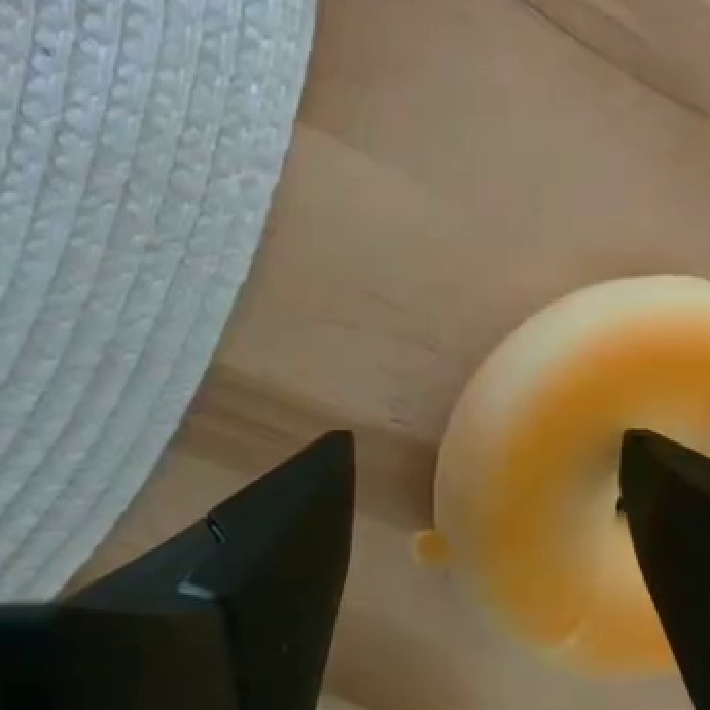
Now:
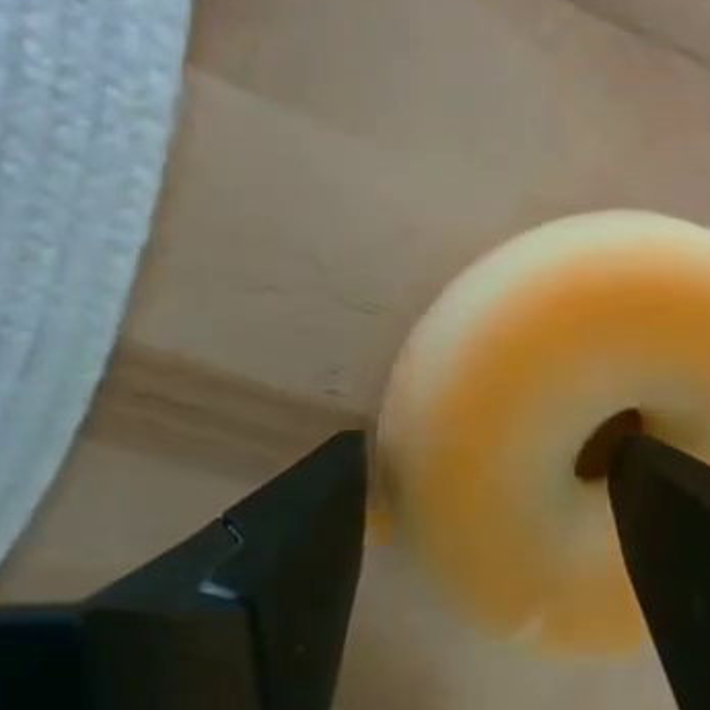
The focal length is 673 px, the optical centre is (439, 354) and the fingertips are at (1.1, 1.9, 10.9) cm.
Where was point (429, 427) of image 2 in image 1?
[483, 458]
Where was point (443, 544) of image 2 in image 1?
[497, 567]
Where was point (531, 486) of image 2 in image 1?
[574, 514]
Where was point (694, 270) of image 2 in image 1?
out of view
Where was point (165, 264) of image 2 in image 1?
[259, 301]
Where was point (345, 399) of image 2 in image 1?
[410, 429]
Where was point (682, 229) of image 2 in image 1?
out of view
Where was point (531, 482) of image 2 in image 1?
[574, 510]
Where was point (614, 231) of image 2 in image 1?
[665, 296]
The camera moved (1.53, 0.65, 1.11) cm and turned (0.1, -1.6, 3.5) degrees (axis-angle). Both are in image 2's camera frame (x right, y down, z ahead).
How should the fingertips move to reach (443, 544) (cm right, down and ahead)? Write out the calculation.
In image 1: (497, 567)
Lens distortion: small
Without the rotation = (497, 567) rotated by (-0.1, 1.6, -3.5) degrees = (529, 564)
Parallax in x = 529 − 443 = 86 px
Pixels from centre = 529 − 439 = 90 px
Depth = (focal length × move right − pixels from centre × move ahead) ÷ parallax = (673 × 1.53 − 90 × 1.11) ÷ 86 = (1029.69 − 99.9) ÷ 86 = 929.79 ÷ 86 = 10.8 cm
Right of the camera = (x − centre x) × depth ÷ focal length = (443 − 439) × 10.8 ÷ 673 = 0.1 cm
Down from the camera = (y − centre y) × depth ÷ focal length = (544 − 354) × 10.8 ÷ 673 = 3.0 cm
Offset = (right, down, depth) − fingertips = (0.1, 3.0, 10.8) − (1.1, 1.9, 10.9) = (-1.0, 1.1, -0.1) cm
Between the fingers? maybe
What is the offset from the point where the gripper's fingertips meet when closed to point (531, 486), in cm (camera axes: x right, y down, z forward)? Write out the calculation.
In image 1: (574, 514)
Lens distortion: small
Without the rotation = (574, 514) rotated by (-0.1, 1.6, -3.5) degrees = (603, 507)
Parallax in x = 603 − 531 = 72 px
Pixels from centre = 603 − 439 = 164 px
Depth = (focal length × move right − pixels from centre × move ahead) ÷ parallax = (673 × 1.53 − 164 × 1.11) ÷ 72 = (1029.69 − 182.04) ÷ 72 = 847.65 ÷ 72 = 11.8 cm
Right of the camera = (x − centre x) × depth ÷ focal length = (531 − 439) × 11.8 ÷ 673 = 1.6 cm
Down from the camera = (y − centre y) × depth ÷ focal length = (486 − 354) × 11.8 ÷ 673 = 2.3 cm
Offset = (right, down, depth) − fingertips = (1.6, 2.3, 11.8) − (1.1, 1.9, 10.9) = (0.5, 0.4, 0.9) cm
Between the fingers? maybe
